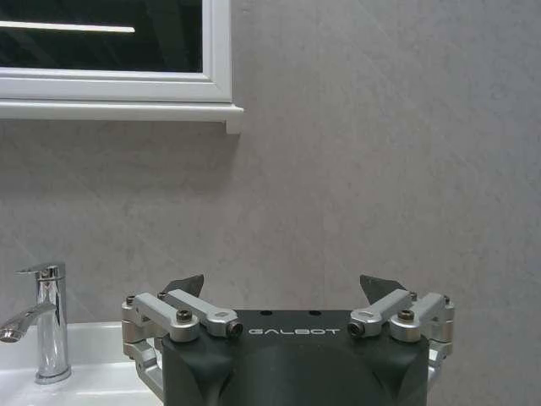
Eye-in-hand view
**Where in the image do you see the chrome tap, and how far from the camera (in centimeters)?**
<46, 320>, 53 cm

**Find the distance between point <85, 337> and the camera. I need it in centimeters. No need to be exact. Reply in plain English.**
That's 59 cm.

